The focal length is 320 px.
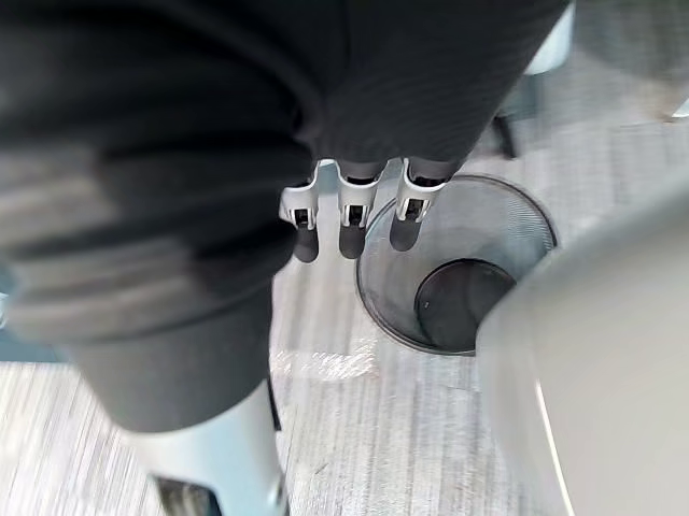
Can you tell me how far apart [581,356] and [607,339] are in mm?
11

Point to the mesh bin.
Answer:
(506,231)

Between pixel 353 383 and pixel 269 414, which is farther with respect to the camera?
pixel 353 383

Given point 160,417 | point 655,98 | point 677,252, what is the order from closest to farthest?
point 160,417 → point 677,252 → point 655,98

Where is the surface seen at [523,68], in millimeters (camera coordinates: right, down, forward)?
(38, -41, 64)

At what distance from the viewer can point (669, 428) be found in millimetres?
107

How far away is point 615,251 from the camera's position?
0.440 feet

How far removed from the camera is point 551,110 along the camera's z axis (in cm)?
58.8

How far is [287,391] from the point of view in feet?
2.28

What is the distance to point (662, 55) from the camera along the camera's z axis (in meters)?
0.53

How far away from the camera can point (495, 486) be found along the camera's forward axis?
0.49 meters

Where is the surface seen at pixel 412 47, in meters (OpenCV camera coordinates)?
(0.013, -0.037, 0.053)

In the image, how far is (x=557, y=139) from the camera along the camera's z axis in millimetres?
573

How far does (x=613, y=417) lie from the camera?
117 millimetres

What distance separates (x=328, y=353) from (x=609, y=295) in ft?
1.90

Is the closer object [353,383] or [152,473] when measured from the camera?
[152,473]

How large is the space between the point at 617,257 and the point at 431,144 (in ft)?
0.36

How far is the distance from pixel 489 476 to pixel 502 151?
0.56 metres
